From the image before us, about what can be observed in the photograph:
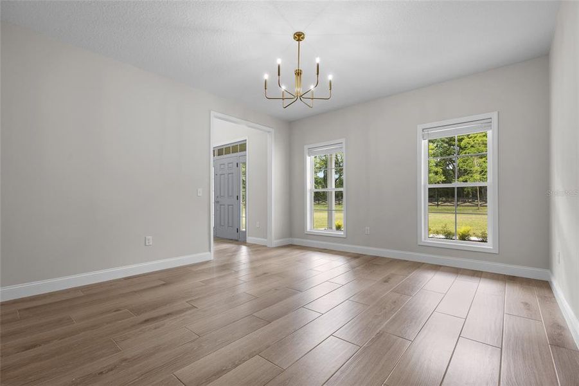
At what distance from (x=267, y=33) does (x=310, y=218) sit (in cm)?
376

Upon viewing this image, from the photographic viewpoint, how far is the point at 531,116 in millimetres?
3320

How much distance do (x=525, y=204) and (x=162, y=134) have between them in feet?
16.0

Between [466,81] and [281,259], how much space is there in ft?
12.5

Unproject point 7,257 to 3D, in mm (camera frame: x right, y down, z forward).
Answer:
(-2743, 628, 2613)

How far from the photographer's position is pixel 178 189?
4000 millimetres

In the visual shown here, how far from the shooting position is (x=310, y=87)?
13.4 feet

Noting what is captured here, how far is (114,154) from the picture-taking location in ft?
11.1

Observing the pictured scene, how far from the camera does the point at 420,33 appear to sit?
282 centimetres

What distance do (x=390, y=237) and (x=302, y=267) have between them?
1.66 meters

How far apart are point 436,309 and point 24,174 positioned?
13.8 feet

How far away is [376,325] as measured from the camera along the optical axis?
2.08 metres

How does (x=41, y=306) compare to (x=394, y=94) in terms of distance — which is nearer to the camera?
(x=41, y=306)

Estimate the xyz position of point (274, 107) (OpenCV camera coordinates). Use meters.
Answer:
(-0.28, -1.62, 5.10)

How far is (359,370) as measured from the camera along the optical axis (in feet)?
5.07

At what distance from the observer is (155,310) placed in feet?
7.86

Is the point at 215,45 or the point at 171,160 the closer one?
the point at 215,45

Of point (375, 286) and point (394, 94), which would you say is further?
point (394, 94)

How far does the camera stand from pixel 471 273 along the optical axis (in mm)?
3496

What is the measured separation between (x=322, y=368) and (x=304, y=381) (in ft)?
0.51

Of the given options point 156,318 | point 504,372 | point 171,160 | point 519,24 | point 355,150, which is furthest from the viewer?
point 355,150

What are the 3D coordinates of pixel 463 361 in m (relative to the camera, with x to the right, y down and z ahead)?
(1.06, 1.02, 1.63)

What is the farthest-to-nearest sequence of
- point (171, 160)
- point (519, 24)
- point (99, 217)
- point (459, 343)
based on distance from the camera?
point (171, 160), point (99, 217), point (519, 24), point (459, 343)
